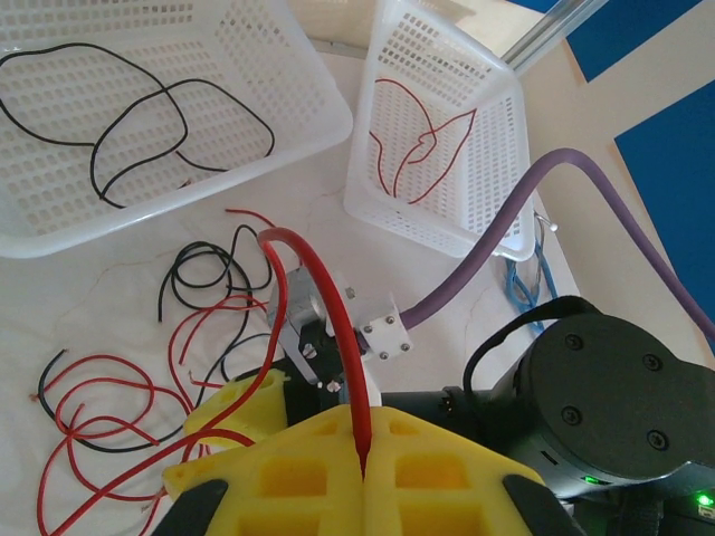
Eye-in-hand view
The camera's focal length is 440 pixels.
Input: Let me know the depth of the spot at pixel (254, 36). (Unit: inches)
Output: 19.5
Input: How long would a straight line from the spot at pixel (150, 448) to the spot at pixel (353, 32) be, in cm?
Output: 62.6
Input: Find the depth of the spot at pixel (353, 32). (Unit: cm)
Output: 67.8
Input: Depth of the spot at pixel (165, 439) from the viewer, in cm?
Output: 36.3
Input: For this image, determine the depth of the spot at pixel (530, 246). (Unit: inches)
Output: 21.7
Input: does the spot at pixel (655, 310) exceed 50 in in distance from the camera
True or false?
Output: false
